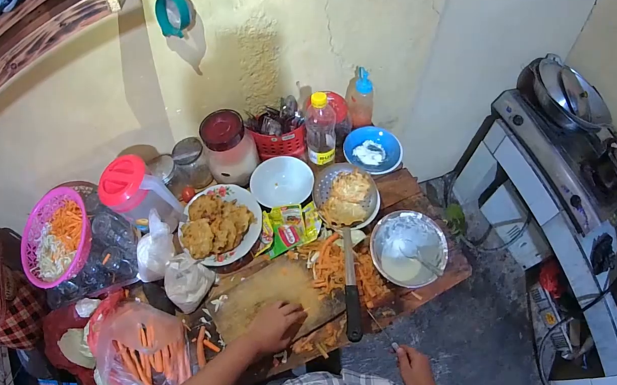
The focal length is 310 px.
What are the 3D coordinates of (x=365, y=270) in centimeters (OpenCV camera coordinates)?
(13.1, 17.9, 69.3)

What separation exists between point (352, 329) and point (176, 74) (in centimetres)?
63.0

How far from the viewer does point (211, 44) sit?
581mm

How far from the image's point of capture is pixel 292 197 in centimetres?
83.4

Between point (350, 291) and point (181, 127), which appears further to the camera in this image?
point (181, 127)

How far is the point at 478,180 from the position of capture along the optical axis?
1.55 metres

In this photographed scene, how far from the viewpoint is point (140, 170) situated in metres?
0.60

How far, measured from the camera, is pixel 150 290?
0.66m

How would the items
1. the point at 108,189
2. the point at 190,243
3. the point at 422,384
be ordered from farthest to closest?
the point at 190,243 > the point at 108,189 > the point at 422,384

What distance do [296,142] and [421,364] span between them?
0.62m

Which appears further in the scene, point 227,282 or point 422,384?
point 227,282

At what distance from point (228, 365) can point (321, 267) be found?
0.31m

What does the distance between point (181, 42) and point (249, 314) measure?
60.7cm

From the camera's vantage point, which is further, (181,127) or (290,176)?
(290,176)

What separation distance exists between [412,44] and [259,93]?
18.35 inches

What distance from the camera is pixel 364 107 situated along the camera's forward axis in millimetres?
830

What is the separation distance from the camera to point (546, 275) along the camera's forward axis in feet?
4.34

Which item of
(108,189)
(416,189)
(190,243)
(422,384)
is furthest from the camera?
(416,189)

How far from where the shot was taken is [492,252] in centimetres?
155.3

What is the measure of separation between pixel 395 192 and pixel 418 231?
0.484 ft

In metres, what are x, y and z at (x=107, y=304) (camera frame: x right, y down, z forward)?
(-0.471, 0.250, 0.578)

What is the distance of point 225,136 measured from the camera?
688mm

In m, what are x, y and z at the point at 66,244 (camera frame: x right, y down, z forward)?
(-0.620, 0.118, 0.611)
